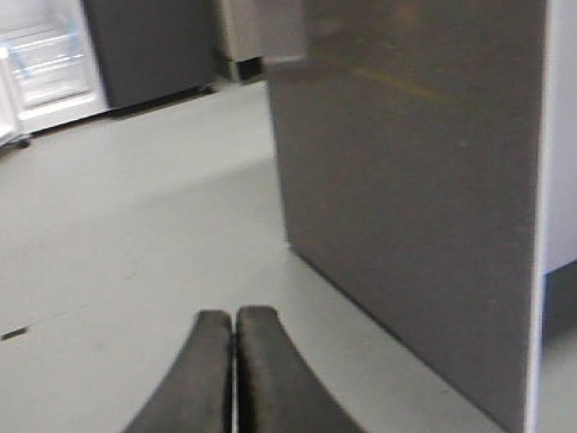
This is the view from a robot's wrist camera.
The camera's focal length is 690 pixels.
Compute the depth of the surface at (457, 268) in camera coordinates. Use centimeters. Answer: 122
depth from camera for the surface at (208, 323)
Use centimeters. Answer: 12
What distance separates the fridge near (31, 11) from the surface at (354, 76) in centimeters? Answer: 213
What's the distance to the surface at (450, 278) from the camera position in centimeters? Answer: 125
Give an estimate of the distance between the surface at (24, 193) and the surface at (520, 136). Use centimeters. Answer: 174
Let me know the depth of the fridge near (31, 11). Use centimeters. Answer: 289
